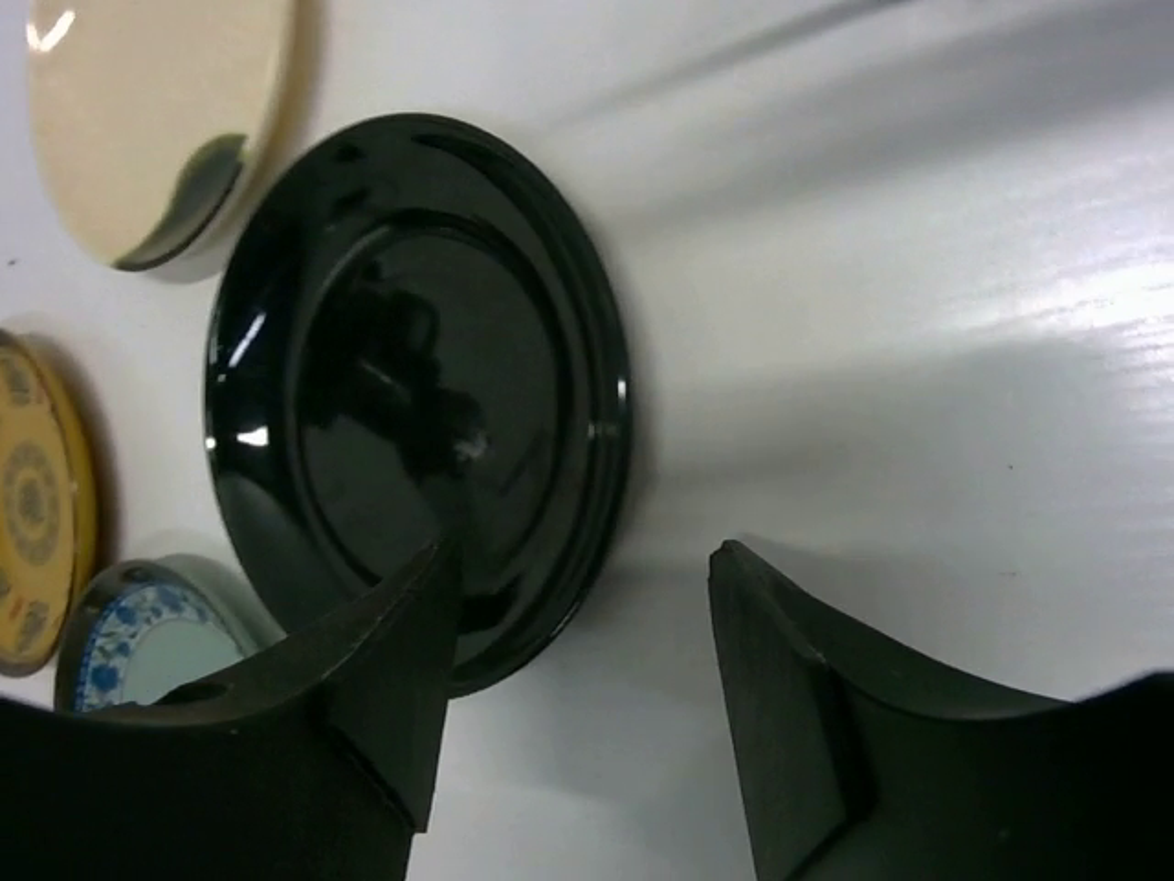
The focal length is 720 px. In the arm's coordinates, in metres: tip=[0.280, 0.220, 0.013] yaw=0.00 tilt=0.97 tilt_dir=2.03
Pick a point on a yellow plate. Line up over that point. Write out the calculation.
Yellow plate: at (46, 472)
Going straight down, the gripper lands at: (643, 539)
Error right in the picture: about -0.289 m
Error up in the picture: about 0.009 m
Picture right, in the arm's axes = (cos(yaw), sin(yaw)) = (cos(0.00), sin(0.00)) = (1.000, 0.000)
Picture up, in the arm's axes = (-sin(yaw), cos(yaw)) = (0.000, 1.000)
Move = error right * picture right + error up * picture up = -0.289 * (1.000, 0.000) + 0.009 * (0.000, 1.000) = (-0.289, 0.009) m
Goal = tip + move = (0.280, 0.220) + (-0.289, 0.009) = (-0.009, 0.229) m
Length of the move = sqrt((-0.289)^2 + 0.009^2) = 0.289 m
Lined up to begin with (within 0.02 m)? 0.289 >= 0.02, so no
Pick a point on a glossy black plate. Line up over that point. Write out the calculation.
Glossy black plate: at (417, 377)
Going straight down, the gripper lands at: (643, 539)
Error right in the picture: about -0.066 m
Error up in the picture: about 0.041 m
Picture right, in the arm's axes = (cos(yaw), sin(yaw)) = (cos(0.00), sin(0.00)) = (1.000, 0.000)
Picture up, in the arm's axes = (-sin(yaw), cos(yaw)) = (0.000, 1.000)
Move = error right * picture right + error up * picture up = -0.066 * (1.000, 0.000) + 0.041 * (0.000, 1.000) = (-0.066, 0.041) m
Goal = tip + move = (0.280, 0.220) + (-0.066, 0.041) = (0.214, 0.261) m
Length of the move = sqrt((-0.066)^2 + 0.041^2) = 0.078 m
Lined up to begin with (within 0.02 m)? 0.078 >= 0.02, so no
